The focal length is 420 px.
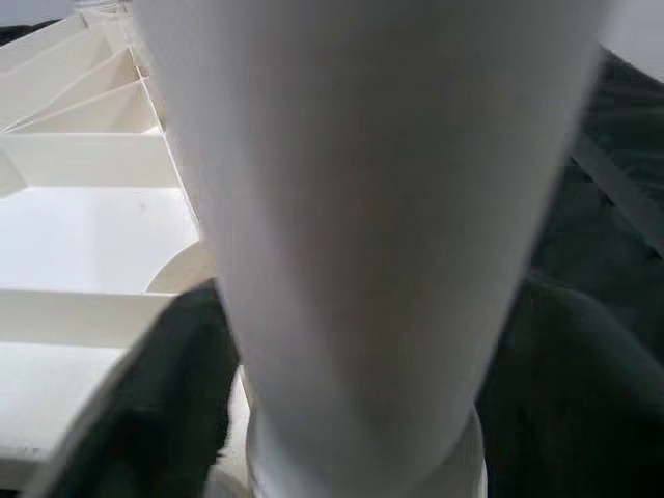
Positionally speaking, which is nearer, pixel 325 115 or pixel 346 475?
pixel 325 115

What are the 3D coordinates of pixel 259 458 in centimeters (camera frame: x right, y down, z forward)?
(-1.4, 4.1, 7.9)

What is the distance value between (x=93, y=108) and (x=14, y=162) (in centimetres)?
7.4

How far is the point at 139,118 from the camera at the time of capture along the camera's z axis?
0.29 m

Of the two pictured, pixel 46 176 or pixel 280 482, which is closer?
pixel 280 482

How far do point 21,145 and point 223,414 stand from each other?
0.25 meters

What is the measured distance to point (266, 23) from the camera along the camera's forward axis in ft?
0.14

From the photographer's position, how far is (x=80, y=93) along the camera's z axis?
33.6cm

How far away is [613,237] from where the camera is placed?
199mm

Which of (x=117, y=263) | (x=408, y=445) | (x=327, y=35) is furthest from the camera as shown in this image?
(x=117, y=263)

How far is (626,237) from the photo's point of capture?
0.20 meters

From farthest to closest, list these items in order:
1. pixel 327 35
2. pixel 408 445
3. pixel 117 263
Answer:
pixel 117 263, pixel 408 445, pixel 327 35

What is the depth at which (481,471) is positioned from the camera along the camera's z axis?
0.08m

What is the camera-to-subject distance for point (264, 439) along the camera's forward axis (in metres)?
0.08

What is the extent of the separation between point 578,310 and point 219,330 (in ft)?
0.20

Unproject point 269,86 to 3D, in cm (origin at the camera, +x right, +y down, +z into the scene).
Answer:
(-0.7, -1.7, 4.5)

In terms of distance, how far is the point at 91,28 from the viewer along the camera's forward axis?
1.338ft

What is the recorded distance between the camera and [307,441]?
0.218ft

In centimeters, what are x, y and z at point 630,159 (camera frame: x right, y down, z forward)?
(18.7, -5.3, 25.7)

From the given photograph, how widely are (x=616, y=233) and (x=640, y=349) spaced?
6.58 inches

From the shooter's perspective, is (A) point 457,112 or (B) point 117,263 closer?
(A) point 457,112

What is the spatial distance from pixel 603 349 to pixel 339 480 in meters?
0.05

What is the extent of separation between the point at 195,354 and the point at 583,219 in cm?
21.1
